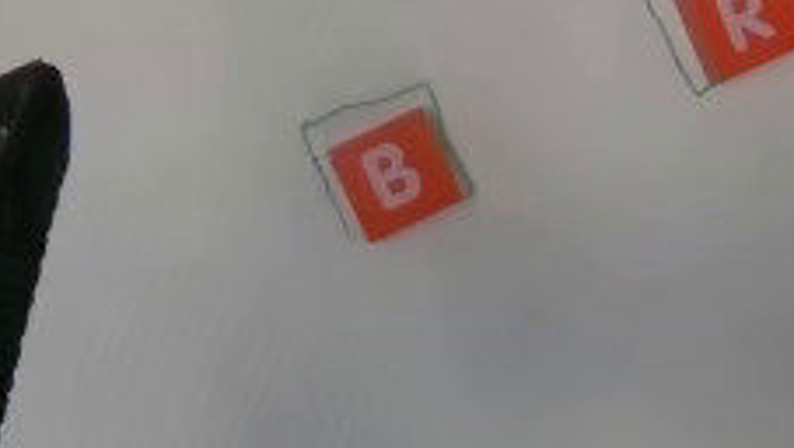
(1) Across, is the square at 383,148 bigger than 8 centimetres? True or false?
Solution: false
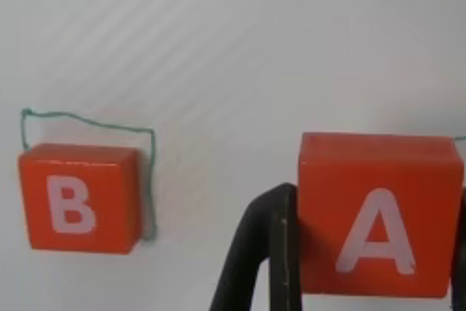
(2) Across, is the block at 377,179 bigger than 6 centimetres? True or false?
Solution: false
